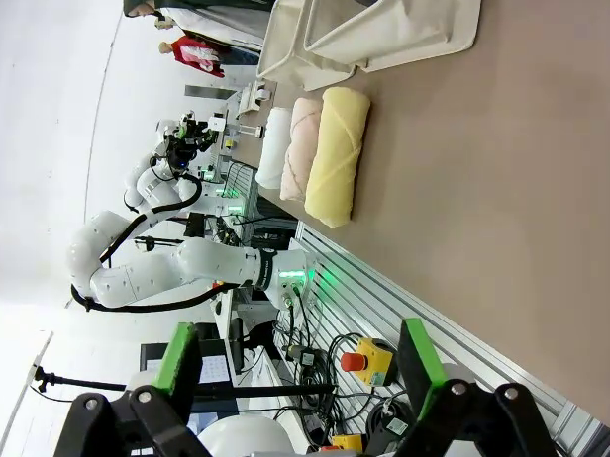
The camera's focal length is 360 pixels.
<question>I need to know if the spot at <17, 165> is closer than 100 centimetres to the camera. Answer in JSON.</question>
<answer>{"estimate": false}</answer>
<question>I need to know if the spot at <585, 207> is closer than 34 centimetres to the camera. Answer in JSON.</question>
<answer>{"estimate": true}</answer>
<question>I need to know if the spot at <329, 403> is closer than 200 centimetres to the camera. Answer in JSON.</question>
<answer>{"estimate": true}</answer>
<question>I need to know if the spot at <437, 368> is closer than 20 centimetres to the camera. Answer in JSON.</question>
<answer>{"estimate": true}</answer>
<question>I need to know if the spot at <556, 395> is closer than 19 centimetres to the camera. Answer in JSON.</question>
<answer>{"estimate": false}</answer>
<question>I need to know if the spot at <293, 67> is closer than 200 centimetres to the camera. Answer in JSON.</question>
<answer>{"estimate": true}</answer>
